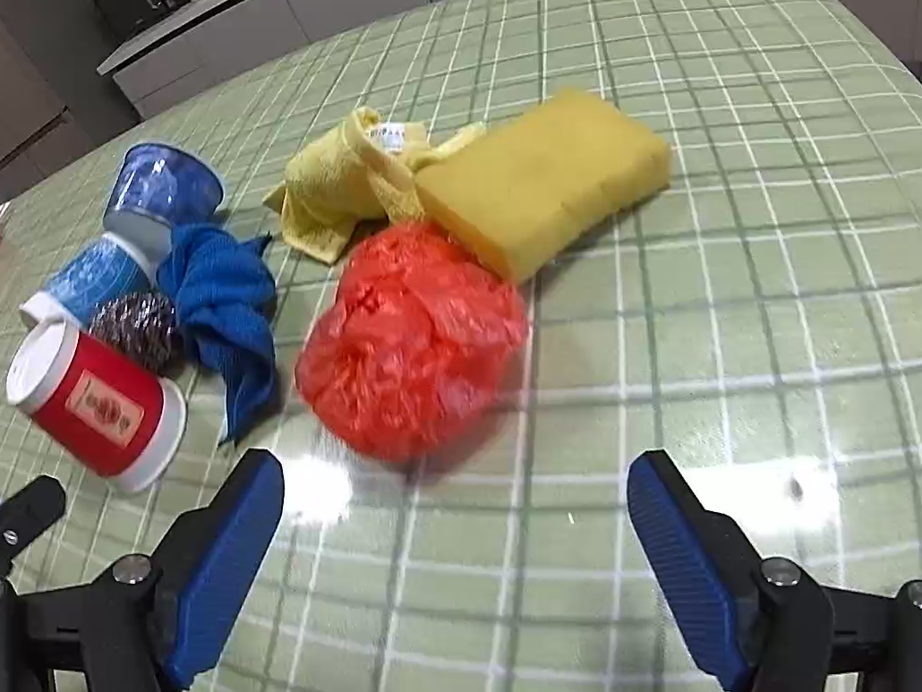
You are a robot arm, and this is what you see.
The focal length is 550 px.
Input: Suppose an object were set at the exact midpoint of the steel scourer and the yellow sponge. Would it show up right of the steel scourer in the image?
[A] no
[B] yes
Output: [B]
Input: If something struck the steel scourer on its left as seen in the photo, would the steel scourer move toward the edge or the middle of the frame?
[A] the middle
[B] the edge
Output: [A]
